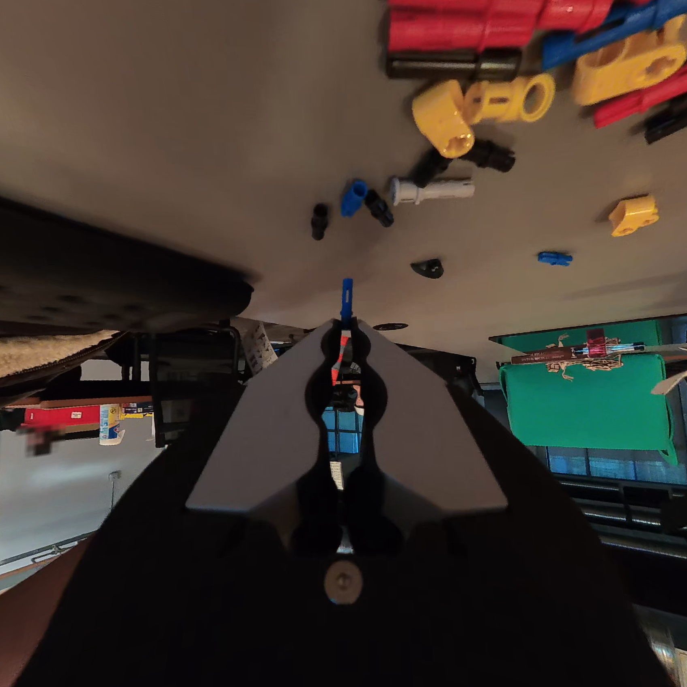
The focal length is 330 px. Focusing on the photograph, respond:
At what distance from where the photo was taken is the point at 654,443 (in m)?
0.841

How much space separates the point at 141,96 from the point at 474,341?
479 millimetres

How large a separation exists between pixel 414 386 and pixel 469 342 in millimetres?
421

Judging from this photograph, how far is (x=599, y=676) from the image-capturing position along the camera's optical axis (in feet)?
0.126

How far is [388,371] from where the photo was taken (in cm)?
10.0

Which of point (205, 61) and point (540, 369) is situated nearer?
point (205, 61)

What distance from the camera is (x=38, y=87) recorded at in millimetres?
67

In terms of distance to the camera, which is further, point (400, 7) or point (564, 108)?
point (564, 108)

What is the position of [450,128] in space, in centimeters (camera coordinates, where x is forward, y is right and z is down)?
(7.0, 2.3, -4.5)

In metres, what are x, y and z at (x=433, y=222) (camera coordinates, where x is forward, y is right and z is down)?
(0.124, 0.034, -0.045)

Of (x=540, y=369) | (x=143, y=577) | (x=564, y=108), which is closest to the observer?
(x=143, y=577)

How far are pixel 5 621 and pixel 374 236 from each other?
0.368 m

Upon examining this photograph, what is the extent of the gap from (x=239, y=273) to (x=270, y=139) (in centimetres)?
9.4

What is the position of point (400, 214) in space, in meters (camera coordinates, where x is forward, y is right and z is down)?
(0.118, 0.021, -0.046)

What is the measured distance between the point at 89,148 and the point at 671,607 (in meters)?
5.778

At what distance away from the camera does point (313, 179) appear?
0.097m

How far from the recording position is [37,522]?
370.0 cm

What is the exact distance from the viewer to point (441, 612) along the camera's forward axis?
0.044m

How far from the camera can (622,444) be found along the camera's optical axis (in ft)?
2.853

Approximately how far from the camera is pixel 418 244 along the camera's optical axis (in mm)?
142

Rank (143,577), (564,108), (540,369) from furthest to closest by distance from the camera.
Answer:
(540,369) > (564,108) > (143,577)

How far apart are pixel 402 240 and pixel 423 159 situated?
4.8cm
